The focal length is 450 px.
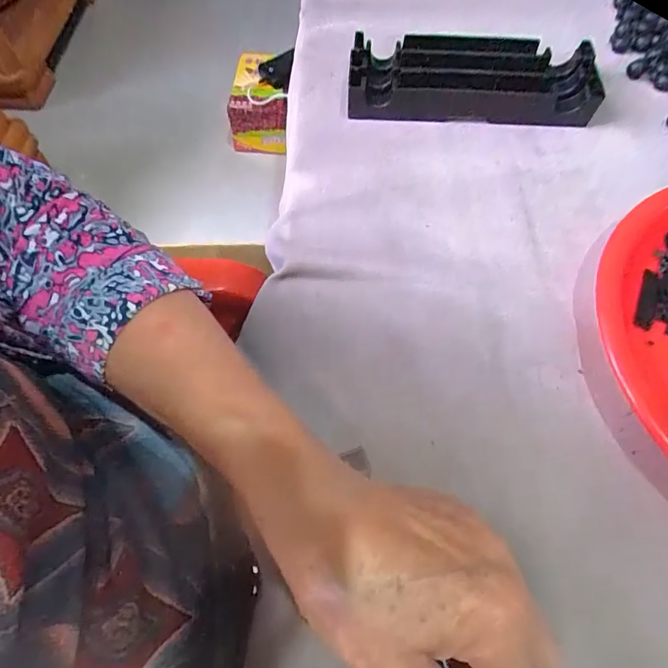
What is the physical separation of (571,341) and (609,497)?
0.09 meters

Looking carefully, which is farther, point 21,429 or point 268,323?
point 268,323

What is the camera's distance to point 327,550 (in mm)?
156

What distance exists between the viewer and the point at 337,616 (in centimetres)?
15.4

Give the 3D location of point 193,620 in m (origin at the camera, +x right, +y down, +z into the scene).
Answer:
(-0.074, 0.152, 0.239)

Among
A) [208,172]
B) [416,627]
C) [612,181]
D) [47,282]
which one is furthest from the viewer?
[208,172]

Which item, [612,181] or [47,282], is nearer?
[47,282]

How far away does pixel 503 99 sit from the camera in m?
0.37

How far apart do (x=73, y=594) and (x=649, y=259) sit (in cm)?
37.5

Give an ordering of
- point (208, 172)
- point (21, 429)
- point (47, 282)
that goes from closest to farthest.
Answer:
point (21, 429) → point (47, 282) → point (208, 172)

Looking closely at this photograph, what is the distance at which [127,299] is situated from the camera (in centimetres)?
21.0

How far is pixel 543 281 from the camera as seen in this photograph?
304 mm

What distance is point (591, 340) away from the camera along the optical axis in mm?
275

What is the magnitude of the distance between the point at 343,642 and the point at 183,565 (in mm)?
127

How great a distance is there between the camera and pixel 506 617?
15.2cm

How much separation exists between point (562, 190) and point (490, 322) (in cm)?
13.7

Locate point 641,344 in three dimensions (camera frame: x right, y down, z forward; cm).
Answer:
(19.0, 0.7, 27.9)

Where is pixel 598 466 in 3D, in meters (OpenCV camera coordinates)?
(0.146, 0.073, 0.249)

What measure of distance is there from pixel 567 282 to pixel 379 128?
0.20 metres

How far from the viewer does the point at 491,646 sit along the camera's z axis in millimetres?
151

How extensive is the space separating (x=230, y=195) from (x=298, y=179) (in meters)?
1.07

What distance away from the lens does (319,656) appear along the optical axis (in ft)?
0.67

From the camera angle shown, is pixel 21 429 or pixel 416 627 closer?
pixel 416 627
